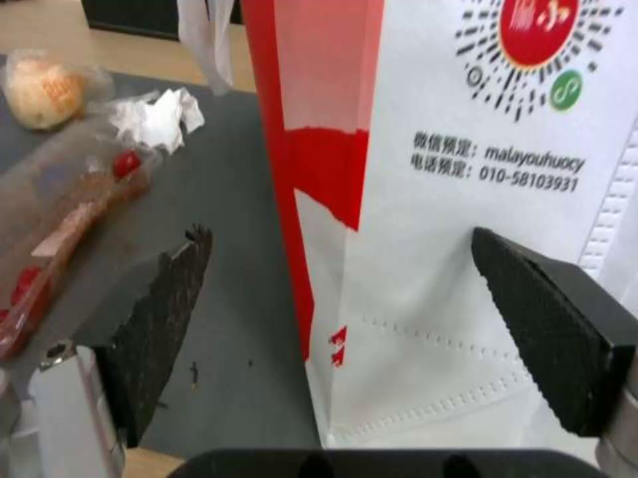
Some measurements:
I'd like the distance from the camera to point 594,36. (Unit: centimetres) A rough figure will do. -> 10 centimetres, roughly.
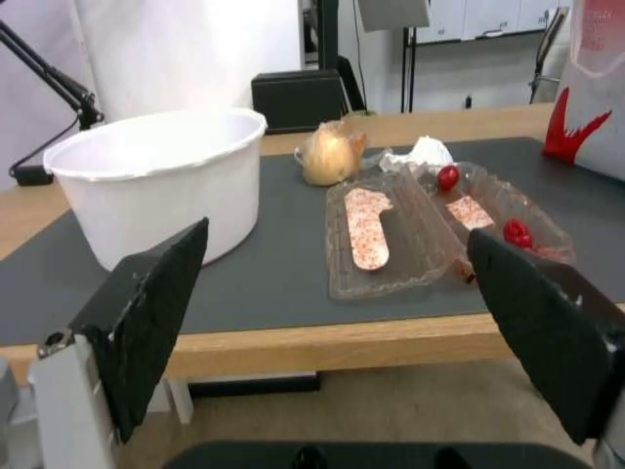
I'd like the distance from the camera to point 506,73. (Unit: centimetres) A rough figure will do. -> 289 centimetres, roughly.
